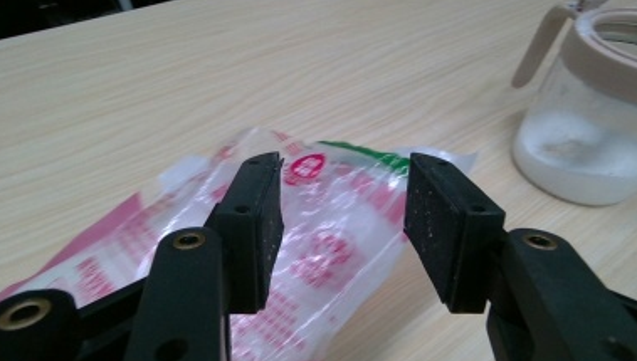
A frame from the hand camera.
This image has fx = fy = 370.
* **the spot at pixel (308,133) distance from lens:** 27 cm
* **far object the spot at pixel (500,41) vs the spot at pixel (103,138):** the spot at pixel (500,41)
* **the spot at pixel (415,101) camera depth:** 30 cm
